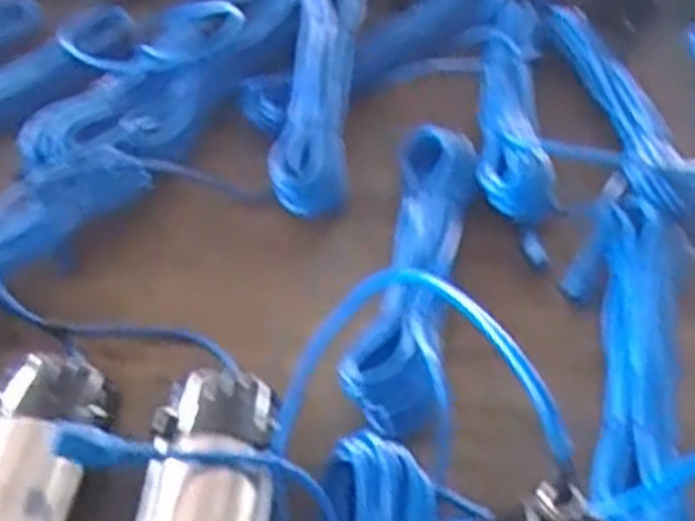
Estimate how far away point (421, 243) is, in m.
0.81
